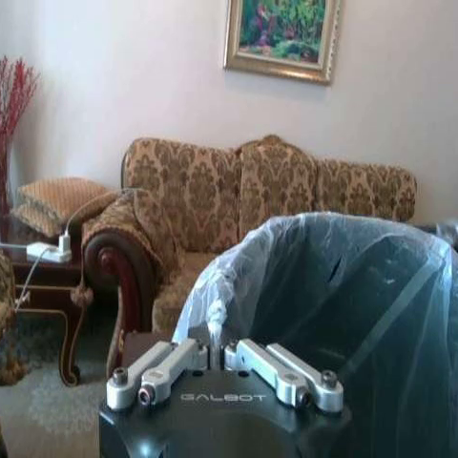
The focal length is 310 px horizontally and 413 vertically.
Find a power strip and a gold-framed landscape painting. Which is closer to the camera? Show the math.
Power strip: pixel (54, 255), depth: about 147.1 cm
Gold-framed landscape painting: pixel (285, 38), depth: about 224.8 cm
Compare the depths: 147.1 < 224.8
Closer: power strip
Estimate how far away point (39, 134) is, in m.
2.148
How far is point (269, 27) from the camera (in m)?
2.220
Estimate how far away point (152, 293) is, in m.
1.481
